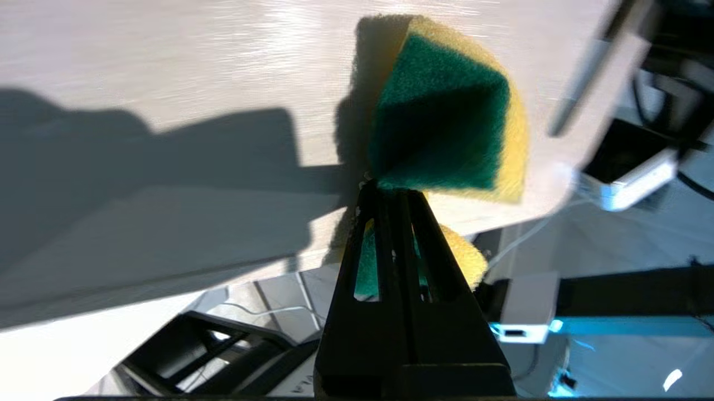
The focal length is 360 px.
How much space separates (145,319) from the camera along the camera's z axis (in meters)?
0.268
